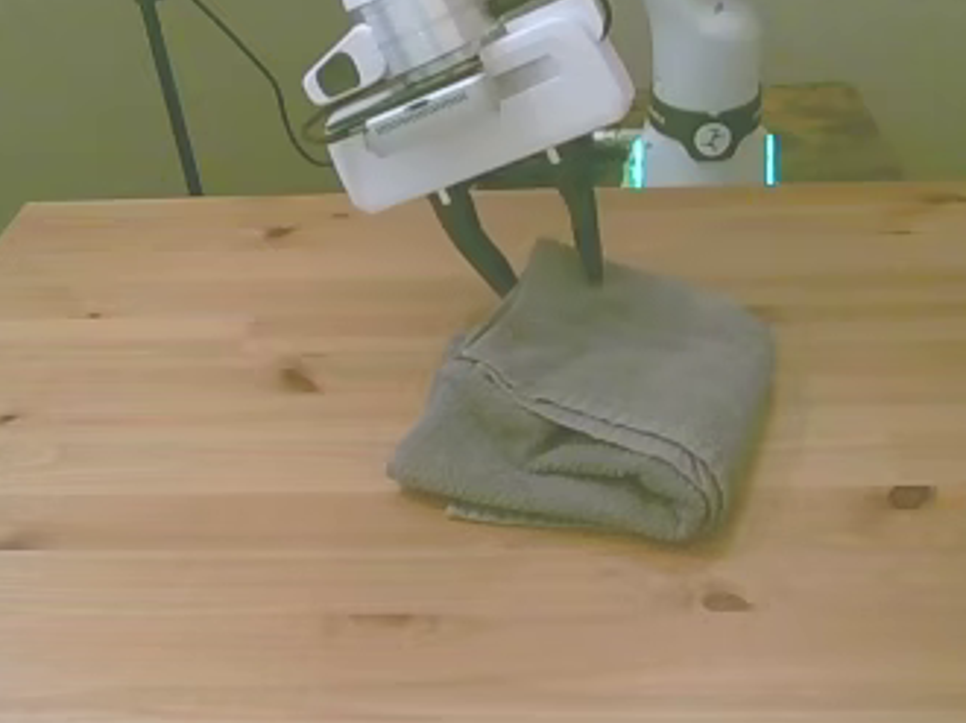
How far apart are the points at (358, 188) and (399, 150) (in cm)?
4.1
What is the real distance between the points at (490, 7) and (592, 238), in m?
0.161
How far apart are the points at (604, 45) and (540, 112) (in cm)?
5.6
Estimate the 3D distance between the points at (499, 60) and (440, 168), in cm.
8.3
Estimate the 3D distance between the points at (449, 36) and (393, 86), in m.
0.059
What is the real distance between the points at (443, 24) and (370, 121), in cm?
9.5
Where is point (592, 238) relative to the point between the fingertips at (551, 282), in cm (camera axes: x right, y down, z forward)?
2.6, -2.9, -2.7
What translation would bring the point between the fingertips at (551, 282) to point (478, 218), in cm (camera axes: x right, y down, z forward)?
-4.9, -4.3, -0.2
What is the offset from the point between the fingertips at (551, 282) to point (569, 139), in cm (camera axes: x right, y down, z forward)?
1.0, -9.0, -5.4
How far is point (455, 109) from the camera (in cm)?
72.3
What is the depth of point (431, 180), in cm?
74.5
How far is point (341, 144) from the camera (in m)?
0.746
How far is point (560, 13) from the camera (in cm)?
68.0
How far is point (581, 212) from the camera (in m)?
0.736
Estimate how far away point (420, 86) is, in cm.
70.6
